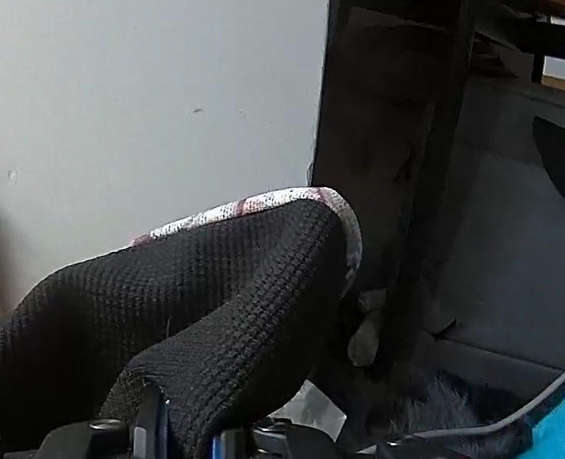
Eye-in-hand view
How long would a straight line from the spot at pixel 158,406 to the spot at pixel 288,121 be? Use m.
0.253 m
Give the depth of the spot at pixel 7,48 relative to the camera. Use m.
0.307 m
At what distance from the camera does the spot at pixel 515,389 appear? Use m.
0.550 m
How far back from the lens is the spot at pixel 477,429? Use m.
0.513 m
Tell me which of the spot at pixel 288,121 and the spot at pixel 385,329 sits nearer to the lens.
the spot at pixel 288,121
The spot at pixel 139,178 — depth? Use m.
0.346 m
